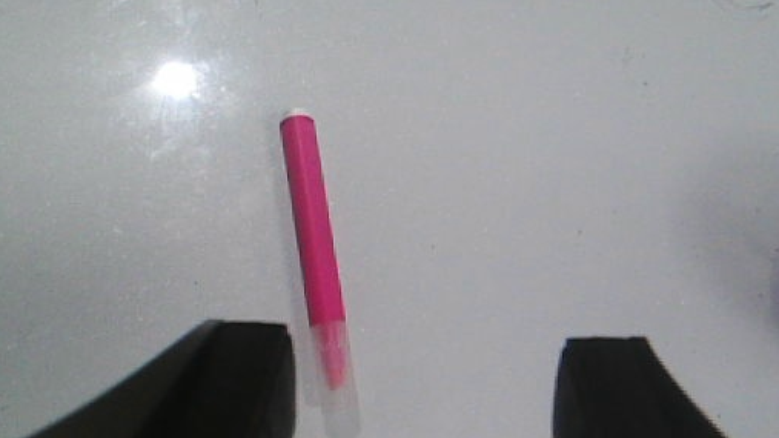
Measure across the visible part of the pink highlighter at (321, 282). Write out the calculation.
Physical size ≈ 12.3 cm
Edges: (294, 111), (338, 390)
Size in pixels = √((338 − 294)² + (390 − 111)²) = 282 px
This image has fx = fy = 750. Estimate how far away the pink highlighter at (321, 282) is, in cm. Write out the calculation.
Distance = focal length × physical size ÷ size in pixels = 750 × 12.3 ÷ 282 = 32.7 cm
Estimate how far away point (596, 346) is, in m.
0.11
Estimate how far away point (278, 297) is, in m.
0.32
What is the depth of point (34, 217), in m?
0.32
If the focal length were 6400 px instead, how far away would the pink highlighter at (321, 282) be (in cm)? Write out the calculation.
Distance = focal length × physical size ÷ size in pixels = 6400 × 12.3 ÷ 282 = 279.1 cm
